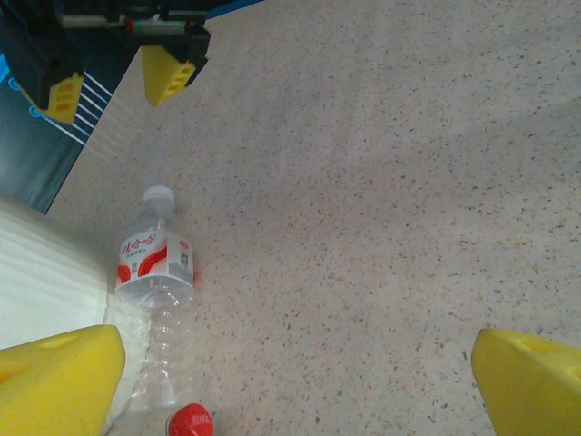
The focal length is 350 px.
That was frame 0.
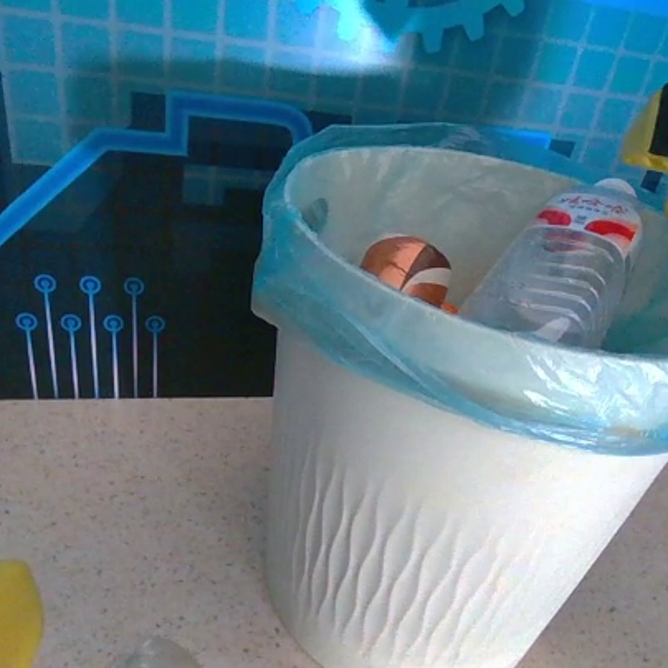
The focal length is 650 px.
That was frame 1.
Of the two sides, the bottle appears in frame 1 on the right.
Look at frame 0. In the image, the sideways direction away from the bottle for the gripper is right.
